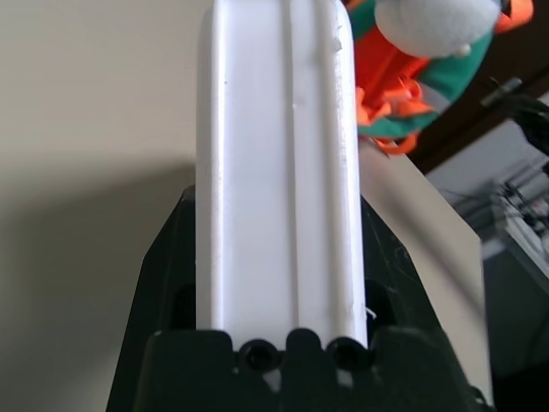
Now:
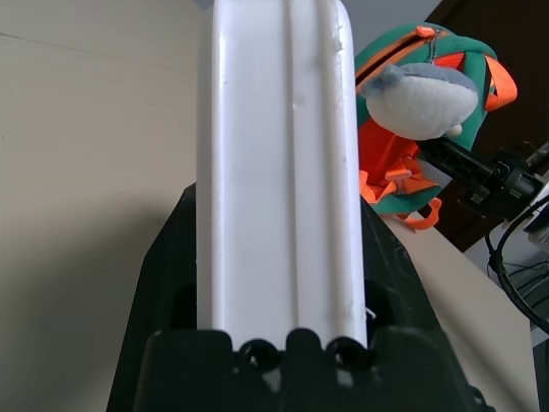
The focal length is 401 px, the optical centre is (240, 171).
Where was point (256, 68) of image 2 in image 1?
moved
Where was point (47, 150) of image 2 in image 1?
[4, 30]
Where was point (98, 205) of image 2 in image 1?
[71, 101]
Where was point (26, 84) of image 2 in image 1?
out of view
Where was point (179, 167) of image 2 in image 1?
[160, 68]
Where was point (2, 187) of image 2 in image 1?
out of view
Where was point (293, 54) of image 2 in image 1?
moved
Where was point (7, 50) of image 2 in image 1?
out of view
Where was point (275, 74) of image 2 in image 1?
moved
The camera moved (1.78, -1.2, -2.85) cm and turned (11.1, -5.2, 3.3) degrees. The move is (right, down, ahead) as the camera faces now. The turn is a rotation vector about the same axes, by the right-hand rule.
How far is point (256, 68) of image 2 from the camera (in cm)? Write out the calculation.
Match in image 1: it moved, so can't triangulate
Depth by eye ~ 7.8 cm
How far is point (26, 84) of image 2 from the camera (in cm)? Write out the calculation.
Match in image 1: out of view, so can't triangulate
Depth by eye ~ 30.2 cm
